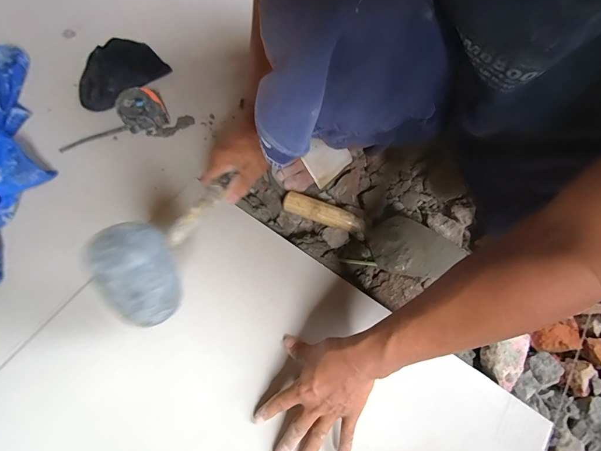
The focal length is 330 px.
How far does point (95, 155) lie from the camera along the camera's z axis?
0.553 meters

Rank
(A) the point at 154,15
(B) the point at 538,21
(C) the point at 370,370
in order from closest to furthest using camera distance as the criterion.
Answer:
1. (B) the point at 538,21
2. (C) the point at 370,370
3. (A) the point at 154,15

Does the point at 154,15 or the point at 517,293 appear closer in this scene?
the point at 517,293

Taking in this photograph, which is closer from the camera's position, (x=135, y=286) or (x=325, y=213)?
(x=135, y=286)

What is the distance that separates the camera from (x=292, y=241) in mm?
503

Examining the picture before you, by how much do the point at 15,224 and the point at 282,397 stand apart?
1.481ft

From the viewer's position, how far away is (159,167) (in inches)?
21.17

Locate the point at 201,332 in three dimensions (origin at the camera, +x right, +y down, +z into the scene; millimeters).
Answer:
(-127, 140, 431)

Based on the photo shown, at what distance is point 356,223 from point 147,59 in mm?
464

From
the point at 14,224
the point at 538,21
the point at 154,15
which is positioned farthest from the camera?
the point at 154,15

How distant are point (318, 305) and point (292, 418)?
0.140 meters

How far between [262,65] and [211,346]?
0.368 meters

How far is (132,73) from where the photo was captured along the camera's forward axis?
1.902ft

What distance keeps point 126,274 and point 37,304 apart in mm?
309

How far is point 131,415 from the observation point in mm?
422

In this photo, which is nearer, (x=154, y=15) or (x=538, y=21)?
(x=538, y=21)

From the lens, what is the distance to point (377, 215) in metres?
0.552

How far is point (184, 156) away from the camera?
1.833 feet

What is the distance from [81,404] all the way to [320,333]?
0.312 m

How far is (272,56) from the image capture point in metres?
0.242

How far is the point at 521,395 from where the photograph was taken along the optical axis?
0.449 m

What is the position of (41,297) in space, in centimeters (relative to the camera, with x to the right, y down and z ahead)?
(-34.4, 9.7, 45.4)

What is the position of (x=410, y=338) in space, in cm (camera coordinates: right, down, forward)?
(9.9, 10.2, 28.6)
